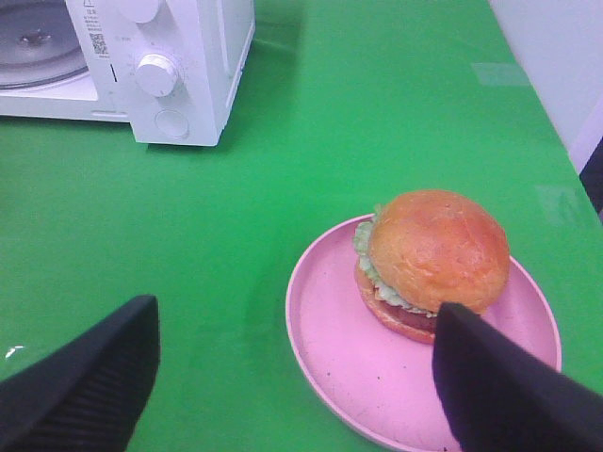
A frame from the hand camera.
**Question:** How far from the camera would you say the spot at pixel (250, 229) is? Roughly is fine. Tell me briefly.
**Answer:** The range from the camera to the spot at pixel (250, 229) is 464 mm.

**Question:** How far from the camera would you say the burger at (432, 265) is? Roughly is fine. Tell me briefly.
**Answer:** The range from the camera to the burger at (432, 265) is 335 mm.

**Question:** How far from the camera would you say the spot at pixel (210, 394) is? Roughly is fine. Tell me briefly.
**Answer:** The range from the camera to the spot at pixel (210, 394) is 357 mm.

**Question:** How far from the camera would you say the spot at pixel (275, 76) is? Roughly is fine. Tell me briefly.
**Answer:** The range from the camera to the spot at pixel (275, 76) is 645 mm.

**Question:** How far from the camera would you say the round pink plate at (339, 349) is? Roughly is fine. Tell me briefly.
**Answer:** The range from the camera to the round pink plate at (339, 349) is 379 mm.

**Question:** How far from the camera would you say the spot at pixel (390, 324) is? Roughly is fine. Tell me briefly.
**Answer:** The range from the camera to the spot at pixel (390, 324) is 382 mm.

